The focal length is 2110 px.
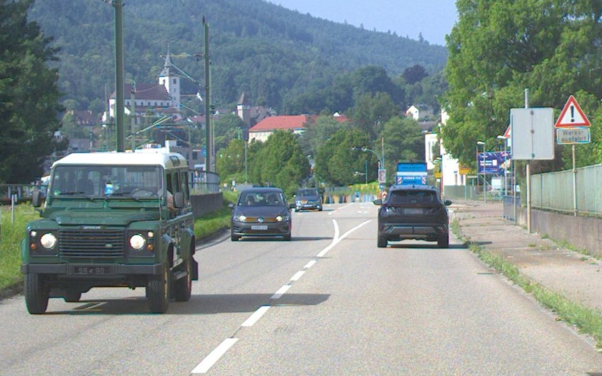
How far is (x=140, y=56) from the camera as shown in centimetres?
6081

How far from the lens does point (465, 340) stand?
20.9m

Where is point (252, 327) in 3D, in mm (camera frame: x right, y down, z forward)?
(-524, 1491, 22676)

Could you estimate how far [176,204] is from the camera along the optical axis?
27.4 metres

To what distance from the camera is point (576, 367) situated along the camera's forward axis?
1781 cm

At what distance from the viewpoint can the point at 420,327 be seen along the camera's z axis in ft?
75.1

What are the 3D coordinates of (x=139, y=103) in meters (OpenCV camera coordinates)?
(-4.64, -2.41, 60.84)

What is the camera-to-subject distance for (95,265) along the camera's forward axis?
26157 millimetres

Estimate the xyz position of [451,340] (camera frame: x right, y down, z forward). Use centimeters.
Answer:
(150, 150, 2094)

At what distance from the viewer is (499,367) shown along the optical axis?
17.7 m

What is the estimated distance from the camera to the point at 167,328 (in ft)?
74.4

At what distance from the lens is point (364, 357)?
18.9 meters
